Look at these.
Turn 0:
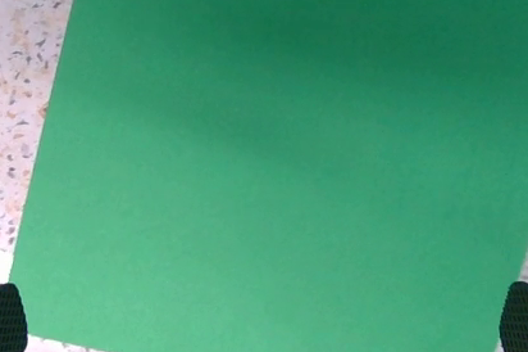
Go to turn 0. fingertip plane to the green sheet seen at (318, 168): 9.2 centimeters
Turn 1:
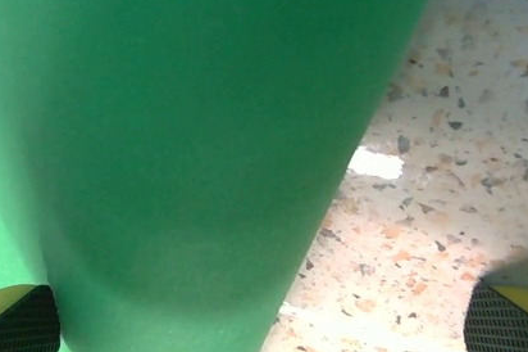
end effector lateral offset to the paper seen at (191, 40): left: 1.1 centimeters
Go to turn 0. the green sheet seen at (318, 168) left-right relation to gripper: right
